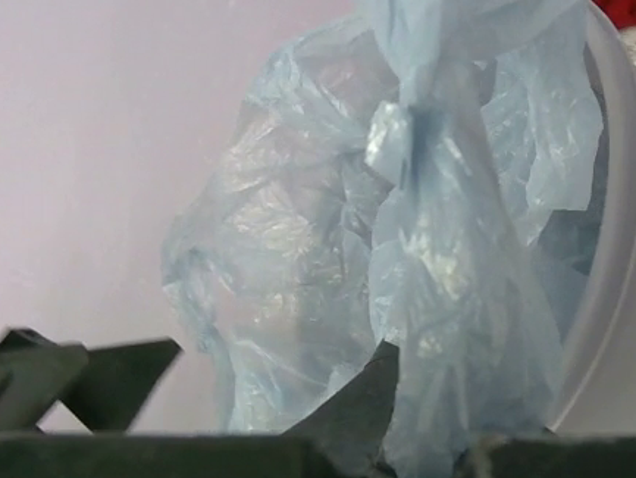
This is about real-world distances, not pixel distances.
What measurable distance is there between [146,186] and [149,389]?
0.411m

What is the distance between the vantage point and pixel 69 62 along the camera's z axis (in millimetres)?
751

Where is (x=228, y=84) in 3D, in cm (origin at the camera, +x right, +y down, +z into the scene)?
(-10.7, -19.1, 82.1)

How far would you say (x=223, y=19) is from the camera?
2.695ft

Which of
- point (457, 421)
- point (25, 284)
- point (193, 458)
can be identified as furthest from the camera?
point (25, 284)

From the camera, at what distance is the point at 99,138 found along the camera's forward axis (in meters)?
0.761

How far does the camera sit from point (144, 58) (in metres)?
0.783

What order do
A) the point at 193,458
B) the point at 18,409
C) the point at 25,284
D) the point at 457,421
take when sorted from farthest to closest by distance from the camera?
the point at 25,284, the point at 18,409, the point at 457,421, the point at 193,458

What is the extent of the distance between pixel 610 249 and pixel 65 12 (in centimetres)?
71.7

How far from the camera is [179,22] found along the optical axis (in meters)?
0.801

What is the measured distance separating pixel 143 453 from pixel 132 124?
780mm

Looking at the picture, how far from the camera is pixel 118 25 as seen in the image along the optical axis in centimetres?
77.2

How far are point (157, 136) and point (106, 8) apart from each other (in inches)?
5.92

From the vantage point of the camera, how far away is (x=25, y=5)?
735 millimetres

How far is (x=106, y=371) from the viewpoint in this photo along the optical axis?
0.416 metres

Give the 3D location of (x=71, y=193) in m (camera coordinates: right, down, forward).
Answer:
(-0.264, -0.049, 0.747)

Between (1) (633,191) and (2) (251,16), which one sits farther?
(2) (251,16)

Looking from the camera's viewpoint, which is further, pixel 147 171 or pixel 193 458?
pixel 147 171

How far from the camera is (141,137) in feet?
2.557

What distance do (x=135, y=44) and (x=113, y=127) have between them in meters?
0.101

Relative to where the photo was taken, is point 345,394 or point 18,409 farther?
point 18,409

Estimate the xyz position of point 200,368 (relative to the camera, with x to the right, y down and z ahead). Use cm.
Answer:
(-13.7, 15.5, 79.4)

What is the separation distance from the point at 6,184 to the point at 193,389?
0.984 ft
